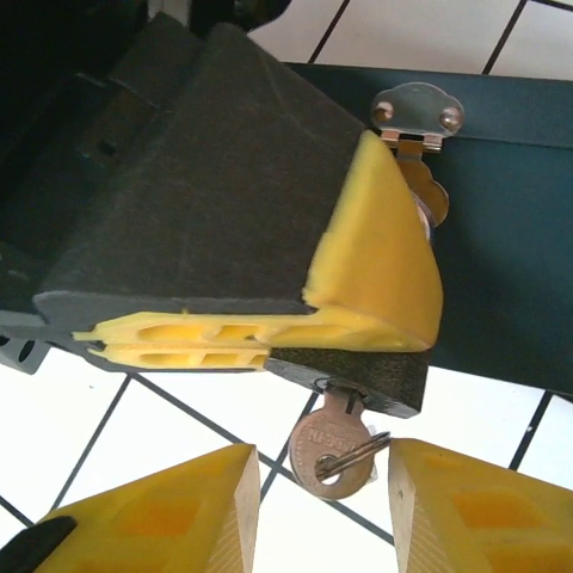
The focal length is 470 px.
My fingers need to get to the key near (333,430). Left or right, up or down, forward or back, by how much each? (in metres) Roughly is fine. Right: 0.00 m / up: 0.01 m / forward: 0.00 m.
